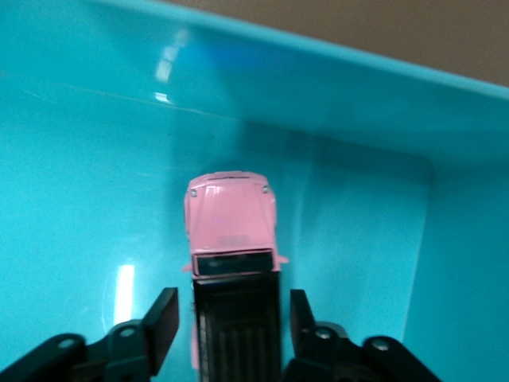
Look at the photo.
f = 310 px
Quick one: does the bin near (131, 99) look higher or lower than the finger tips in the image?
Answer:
In the image, the bin near (131, 99) appears higher than the finger tips.
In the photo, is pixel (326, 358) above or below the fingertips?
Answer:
Pixel (326, 358) appears below the fingertips in the photo.
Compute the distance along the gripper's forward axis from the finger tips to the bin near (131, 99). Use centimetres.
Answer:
Around 3.4 centimetres forward.
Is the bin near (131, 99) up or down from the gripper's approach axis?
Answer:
The gripper should go up.
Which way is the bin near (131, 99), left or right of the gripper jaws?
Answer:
The bin near (131, 99)? left.
